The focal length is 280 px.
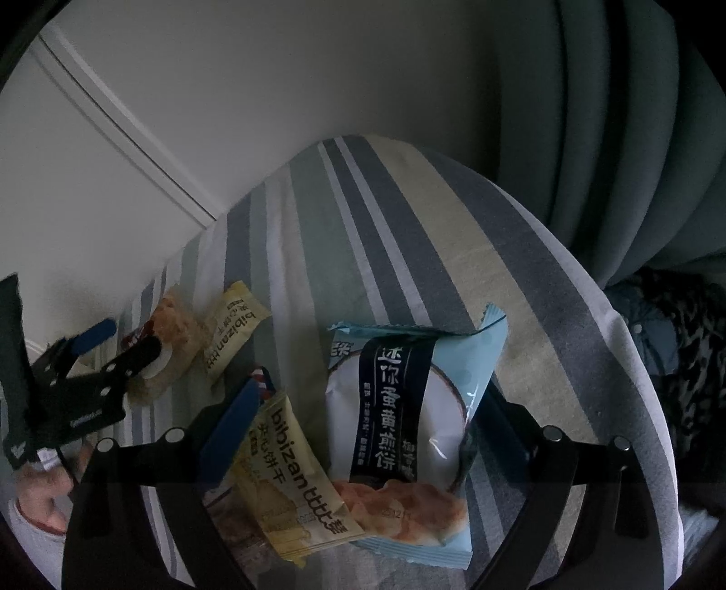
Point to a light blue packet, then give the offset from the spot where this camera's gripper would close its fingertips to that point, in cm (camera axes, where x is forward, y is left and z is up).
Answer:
(409, 409), offset (-4.5, -1.4, 0.1)

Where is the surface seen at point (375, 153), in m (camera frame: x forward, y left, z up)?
(0.204, -0.010, 0.116)

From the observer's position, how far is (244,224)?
0.750ft

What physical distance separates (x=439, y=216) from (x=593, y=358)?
0.369 ft

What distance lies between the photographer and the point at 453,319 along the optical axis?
12.4 centimetres

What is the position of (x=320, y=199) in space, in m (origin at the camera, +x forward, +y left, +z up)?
(0.201, 0.033, 0.075)

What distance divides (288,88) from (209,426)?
0.906 ft

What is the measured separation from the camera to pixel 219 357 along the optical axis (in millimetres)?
165

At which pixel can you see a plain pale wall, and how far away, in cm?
(227, 90), 18.3 cm

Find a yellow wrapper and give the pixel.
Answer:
(291,477)

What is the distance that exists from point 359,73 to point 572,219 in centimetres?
26.6

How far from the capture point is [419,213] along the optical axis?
160mm

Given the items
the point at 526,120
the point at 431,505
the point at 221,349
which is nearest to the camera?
the point at 431,505

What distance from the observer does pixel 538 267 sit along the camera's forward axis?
0.384 feet

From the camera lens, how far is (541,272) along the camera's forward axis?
0.115m

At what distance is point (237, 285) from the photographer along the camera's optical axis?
186 mm

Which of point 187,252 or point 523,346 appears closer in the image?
point 523,346

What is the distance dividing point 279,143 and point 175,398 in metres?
0.255

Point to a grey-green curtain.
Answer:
(613,135)

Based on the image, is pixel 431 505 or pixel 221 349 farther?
pixel 221 349

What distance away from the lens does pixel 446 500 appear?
74mm
